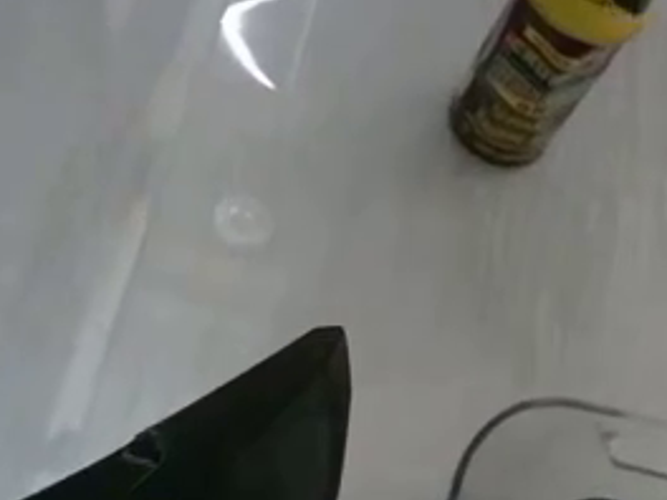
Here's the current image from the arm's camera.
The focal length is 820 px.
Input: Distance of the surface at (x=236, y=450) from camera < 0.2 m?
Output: yes
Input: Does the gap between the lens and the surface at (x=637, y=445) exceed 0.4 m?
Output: no
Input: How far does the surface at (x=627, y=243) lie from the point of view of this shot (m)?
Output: Estimated at 0.367 m.
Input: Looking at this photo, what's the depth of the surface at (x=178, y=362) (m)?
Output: The depth is 0.317 m.
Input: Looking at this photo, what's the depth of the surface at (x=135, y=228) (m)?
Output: Estimated at 0.333 m.
